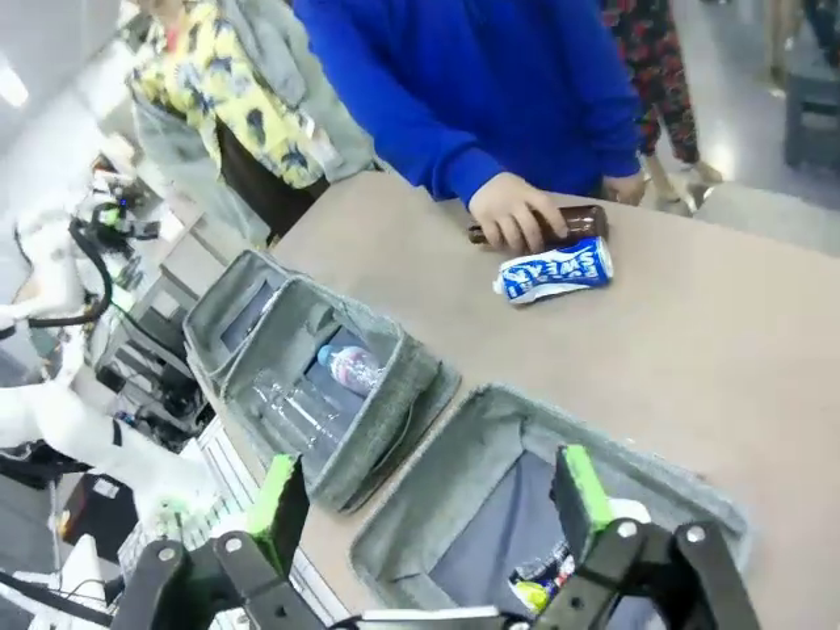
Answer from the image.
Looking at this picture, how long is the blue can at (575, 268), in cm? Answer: 14.3
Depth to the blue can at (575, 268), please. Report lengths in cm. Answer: 51.3
